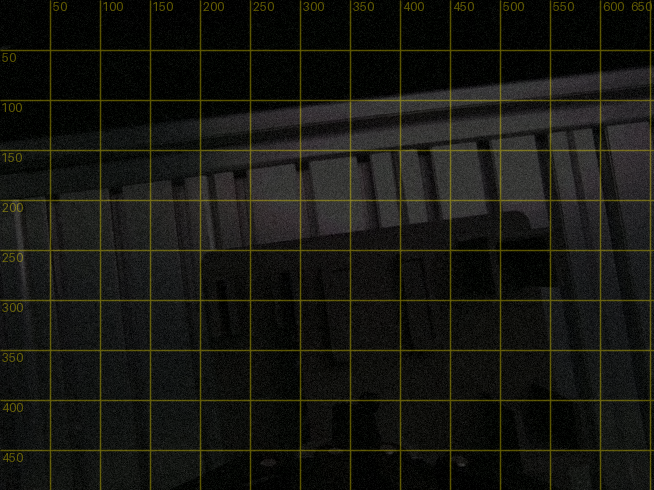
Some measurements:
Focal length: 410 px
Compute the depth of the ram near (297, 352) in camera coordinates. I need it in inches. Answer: 9.5 inches.
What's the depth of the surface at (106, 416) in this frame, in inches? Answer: 9.6 inches.
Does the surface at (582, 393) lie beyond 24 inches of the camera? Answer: No.
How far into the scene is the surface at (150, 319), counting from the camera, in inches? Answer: 9.7 inches.
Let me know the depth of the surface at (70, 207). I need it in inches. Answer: 9.8 inches.
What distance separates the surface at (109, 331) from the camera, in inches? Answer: 9.7 inches.
